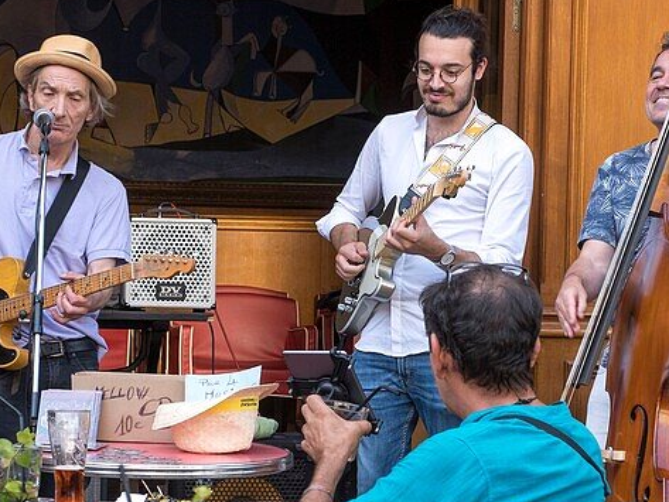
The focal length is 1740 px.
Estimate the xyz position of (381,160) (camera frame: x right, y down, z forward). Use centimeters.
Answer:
(14, -28, 538)

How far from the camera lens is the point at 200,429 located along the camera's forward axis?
14.3ft

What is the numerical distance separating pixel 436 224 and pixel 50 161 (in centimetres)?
121

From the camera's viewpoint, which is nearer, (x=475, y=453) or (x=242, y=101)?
(x=475, y=453)

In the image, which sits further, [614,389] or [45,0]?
[45,0]

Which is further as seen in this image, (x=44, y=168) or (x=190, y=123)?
(x=190, y=123)

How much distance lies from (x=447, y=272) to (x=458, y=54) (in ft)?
2.12

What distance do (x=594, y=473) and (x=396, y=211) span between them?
2.14m

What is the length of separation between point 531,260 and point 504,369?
3042mm

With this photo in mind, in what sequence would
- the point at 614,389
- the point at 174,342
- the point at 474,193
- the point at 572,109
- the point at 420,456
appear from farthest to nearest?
the point at 174,342 > the point at 572,109 > the point at 474,193 > the point at 614,389 > the point at 420,456

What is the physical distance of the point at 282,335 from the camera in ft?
34.7

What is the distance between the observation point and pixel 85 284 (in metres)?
5.18

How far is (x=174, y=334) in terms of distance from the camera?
10.4 meters

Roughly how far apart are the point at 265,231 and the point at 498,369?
8.12 meters

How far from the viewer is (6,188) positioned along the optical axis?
5.44 meters

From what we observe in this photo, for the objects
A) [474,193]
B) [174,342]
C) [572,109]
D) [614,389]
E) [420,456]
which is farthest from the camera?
[174,342]

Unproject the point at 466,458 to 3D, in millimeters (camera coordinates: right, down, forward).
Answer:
(222, 351, 2928)

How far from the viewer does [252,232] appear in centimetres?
1120

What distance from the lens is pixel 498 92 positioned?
631 centimetres

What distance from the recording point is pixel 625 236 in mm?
4147

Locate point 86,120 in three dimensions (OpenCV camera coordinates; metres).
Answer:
(-0.77, -0.40, 5.41)

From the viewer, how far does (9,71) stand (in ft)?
37.2

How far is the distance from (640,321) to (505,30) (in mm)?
2243
